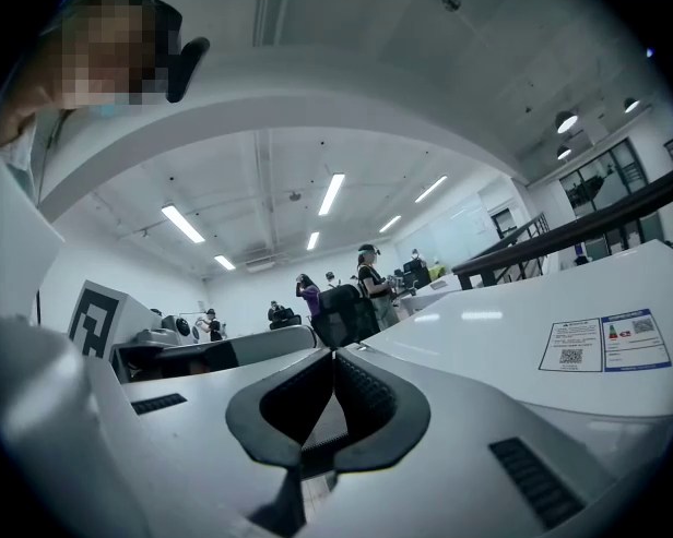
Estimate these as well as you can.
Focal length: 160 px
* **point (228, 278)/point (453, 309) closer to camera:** Point (453, 309)
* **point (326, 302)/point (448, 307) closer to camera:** Point (448, 307)
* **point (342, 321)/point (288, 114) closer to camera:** Point (288, 114)
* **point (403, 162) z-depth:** 3350 millimeters
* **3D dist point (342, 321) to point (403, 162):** 3973 millimeters
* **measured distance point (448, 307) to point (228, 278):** 6054 millimeters
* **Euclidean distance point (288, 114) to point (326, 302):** 1257 millimeters
